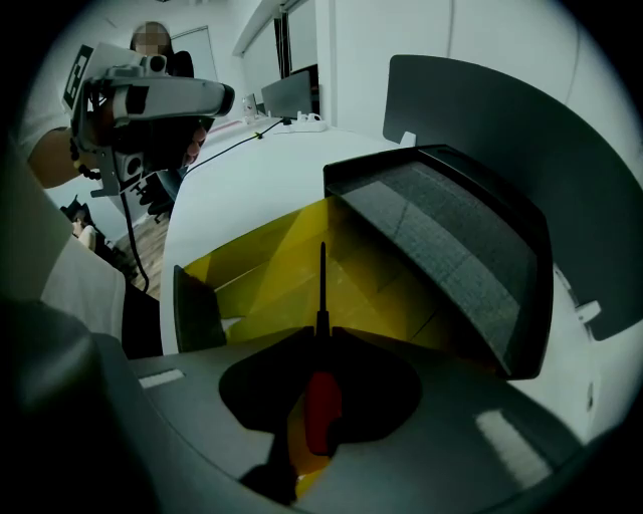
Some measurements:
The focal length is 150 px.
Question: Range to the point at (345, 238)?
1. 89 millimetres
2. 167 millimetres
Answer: 2.

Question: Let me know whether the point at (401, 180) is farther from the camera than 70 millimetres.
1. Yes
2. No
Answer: 1.

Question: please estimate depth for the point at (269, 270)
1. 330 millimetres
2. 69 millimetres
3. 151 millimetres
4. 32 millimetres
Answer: 3.

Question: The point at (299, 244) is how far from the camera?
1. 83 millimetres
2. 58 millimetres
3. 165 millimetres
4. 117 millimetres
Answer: 3.

